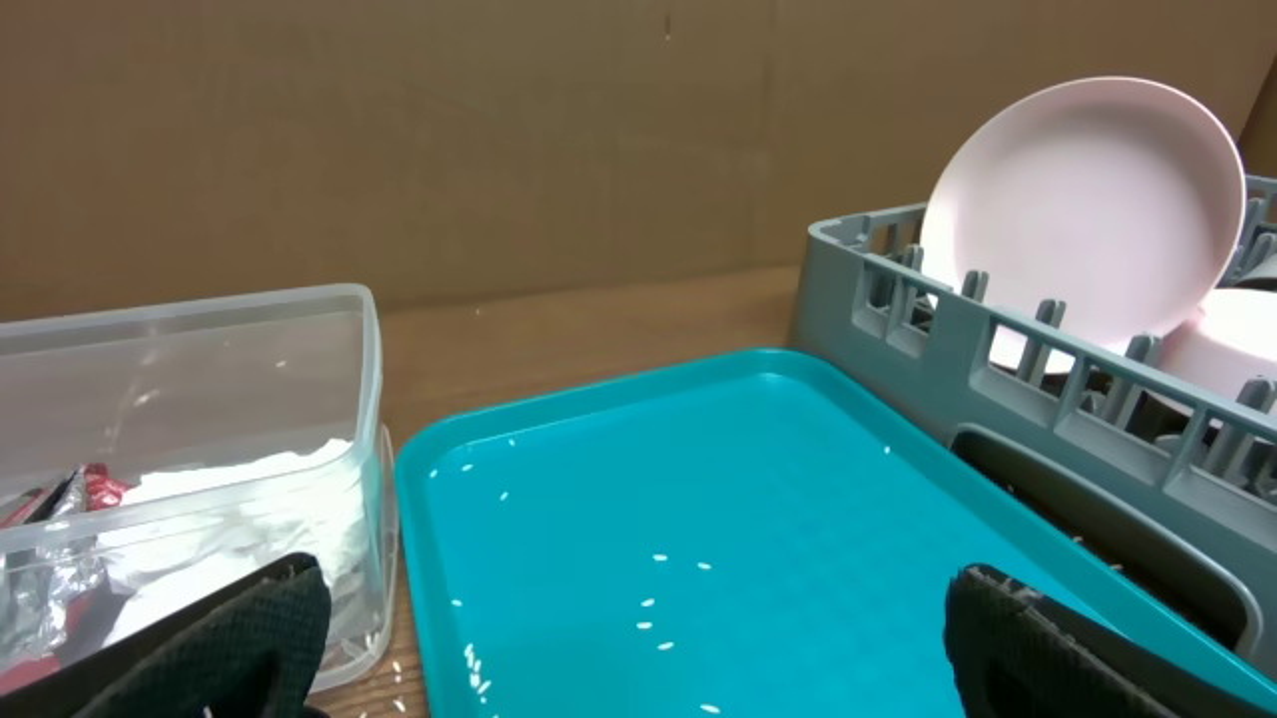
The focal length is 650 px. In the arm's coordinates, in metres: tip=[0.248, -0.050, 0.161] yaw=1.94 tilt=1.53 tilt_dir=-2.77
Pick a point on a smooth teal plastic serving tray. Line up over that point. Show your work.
Smooth teal plastic serving tray: at (693, 529)
Spot straight below the gripper: below the image
Error right in the image ≈ 0.029 m
Error up in the image ≈ 0.190 m
Image right, in the arm's axes = (cos(yaw), sin(yaw)) = (cos(1.94), sin(1.94)) = (-0.361, 0.933)
Image up, in the arm's axes = (-sin(yaw), cos(yaw)) = (-0.933, -0.361)
Move = error right × image right + error up × image up = 0.029 × (-0.361, 0.933) + 0.190 × (-0.933, -0.361) = (-0.188, -0.042) m
Target = tip + move = (0.248, -0.050) + (-0.188, -0.042) = (0.060, -0.092) m
Length of the move = √((-0.188)² + (-0.042)²) = 0.193 m
Lined up before moving (within 0.02 m)? 0.193 ≥ 0.02, so no
